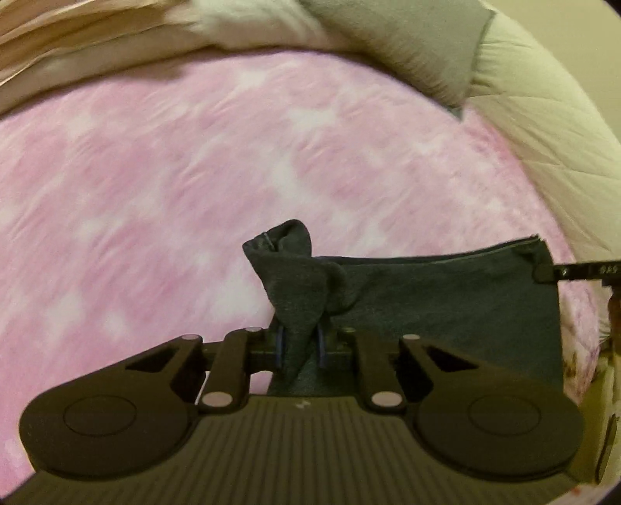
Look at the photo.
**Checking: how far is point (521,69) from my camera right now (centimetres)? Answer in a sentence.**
From where the picture was taken, point (521,69) is about 42 cm away.

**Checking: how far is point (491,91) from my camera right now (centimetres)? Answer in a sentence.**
From where the picture was taken, point (491,91) is about 51 cm away.

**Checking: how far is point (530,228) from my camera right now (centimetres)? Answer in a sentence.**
From where the picture was taken, point (530,228) is about 42 cm away.

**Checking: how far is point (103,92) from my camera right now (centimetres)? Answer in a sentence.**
From where the picture was taken, point (103,92) is about 28 cm away.

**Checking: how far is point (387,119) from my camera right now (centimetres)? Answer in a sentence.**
From where the picture was taken, point (387,119) is about 43 cm away.

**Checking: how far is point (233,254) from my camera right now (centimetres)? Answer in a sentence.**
From where the picture was taken, point (233,254) is about 26 cm away.

